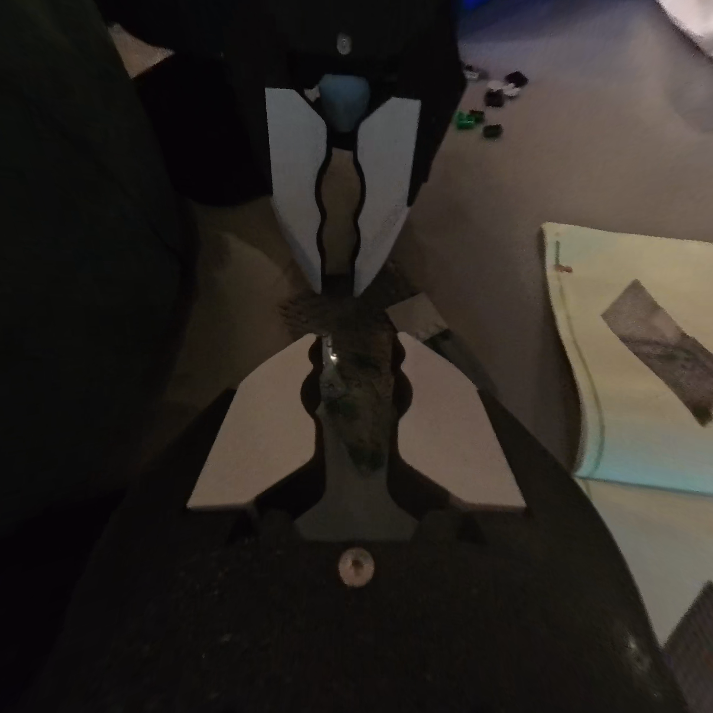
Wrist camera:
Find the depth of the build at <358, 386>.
0.196 m

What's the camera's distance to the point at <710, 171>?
0.263 m

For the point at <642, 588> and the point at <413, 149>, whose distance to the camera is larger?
The point at <642, 588>

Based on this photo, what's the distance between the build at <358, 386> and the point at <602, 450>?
0.142 m

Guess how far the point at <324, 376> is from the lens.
0.198 m

